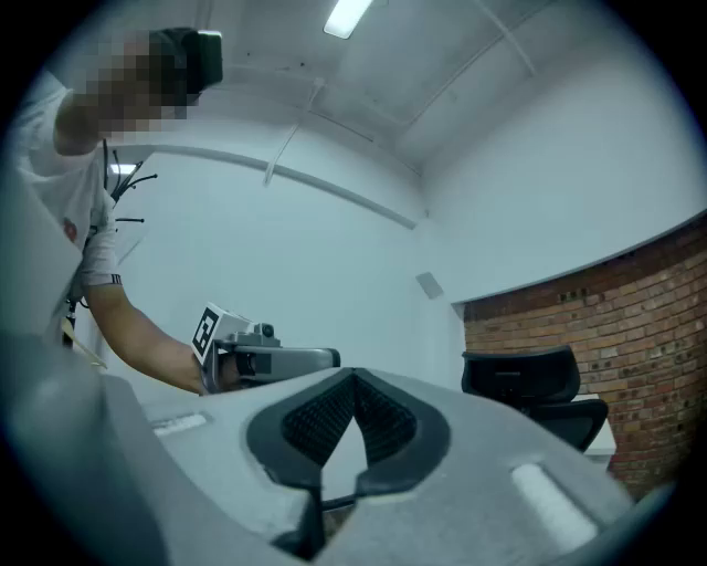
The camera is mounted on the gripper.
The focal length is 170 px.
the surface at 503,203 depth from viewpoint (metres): 0.94
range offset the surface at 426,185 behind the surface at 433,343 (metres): 0.47
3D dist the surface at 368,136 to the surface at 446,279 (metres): 1.77
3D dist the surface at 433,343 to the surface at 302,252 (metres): 1.19
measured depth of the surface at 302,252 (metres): 0.96
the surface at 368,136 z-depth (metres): 1.55
